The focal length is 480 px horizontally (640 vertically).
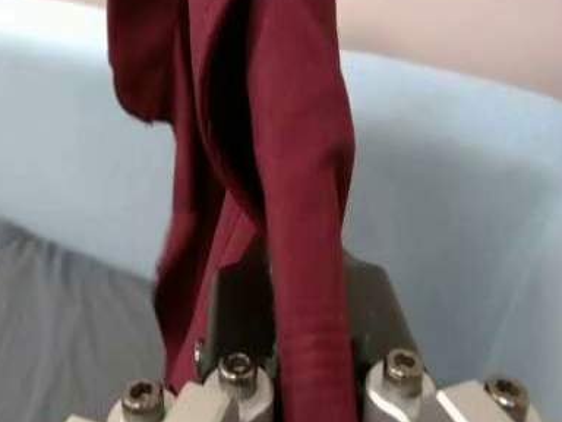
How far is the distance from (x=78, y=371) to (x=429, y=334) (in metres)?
0.569

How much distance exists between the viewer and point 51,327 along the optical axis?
695mm

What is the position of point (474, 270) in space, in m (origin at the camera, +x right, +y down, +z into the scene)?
(0.292, 0.069, 0.740)

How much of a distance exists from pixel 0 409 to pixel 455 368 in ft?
2.371

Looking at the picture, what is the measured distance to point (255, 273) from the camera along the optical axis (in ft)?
0.408

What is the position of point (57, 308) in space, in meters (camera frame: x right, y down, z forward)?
(-0.356, 0.116, 0.723)

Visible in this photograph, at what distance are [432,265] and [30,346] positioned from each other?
2.042ft

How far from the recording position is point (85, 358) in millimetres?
655

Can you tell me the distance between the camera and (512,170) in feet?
2.227

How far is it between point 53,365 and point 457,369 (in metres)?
0.659

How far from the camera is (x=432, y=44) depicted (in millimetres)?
747

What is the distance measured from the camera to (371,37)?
2.519 feet

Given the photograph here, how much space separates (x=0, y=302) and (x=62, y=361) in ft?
0.553

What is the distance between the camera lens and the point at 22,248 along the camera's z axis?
0.818 meters

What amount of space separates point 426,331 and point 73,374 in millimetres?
568

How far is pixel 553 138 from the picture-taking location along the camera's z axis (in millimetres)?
672

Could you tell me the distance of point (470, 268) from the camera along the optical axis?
0.742 m

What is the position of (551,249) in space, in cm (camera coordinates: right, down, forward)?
(37.3, 4.2, 68.6)
